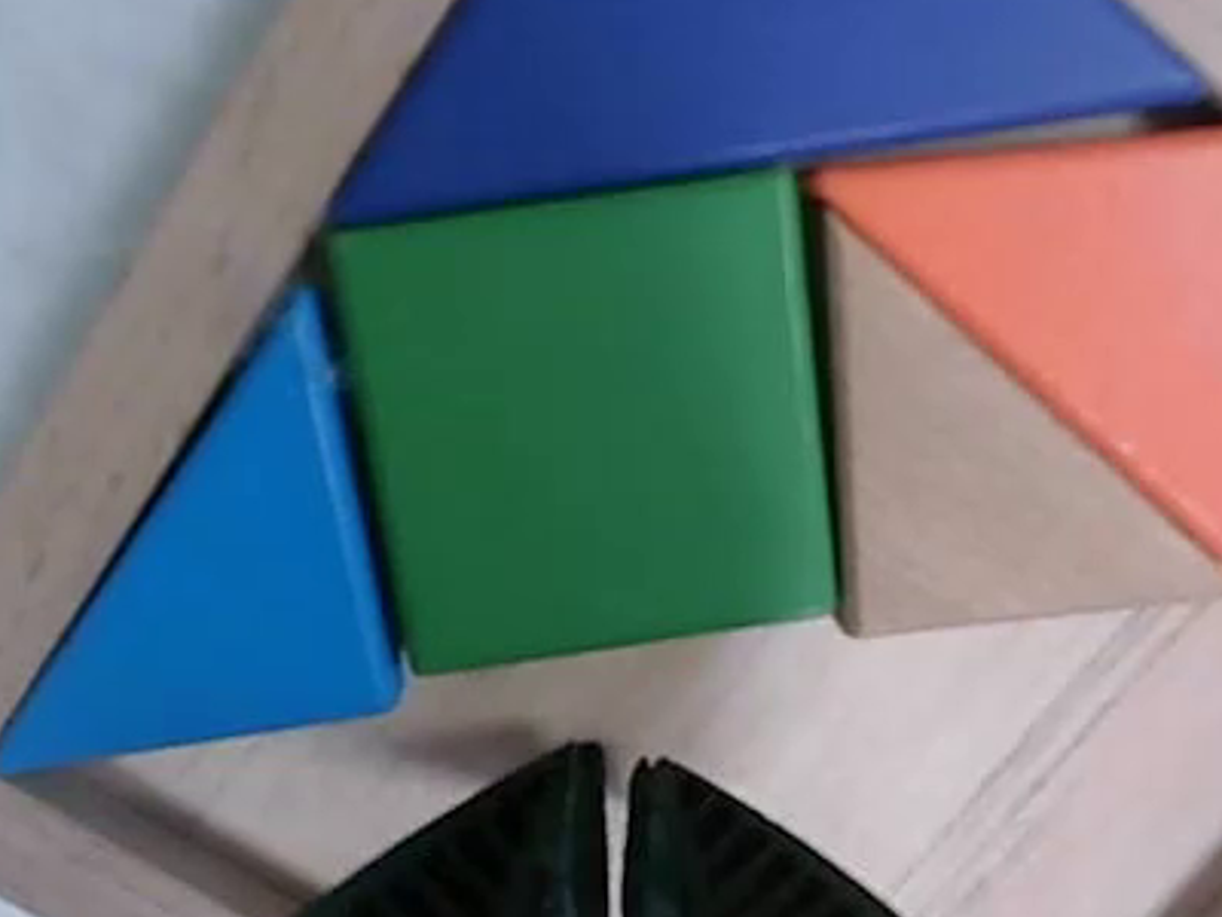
[request] Hey, how wide's the green square?
[reply] 1.4 inches
[request] How far back from the lens is the dark blue triangle at column 627, row 44?
[reply] 4.1 inches
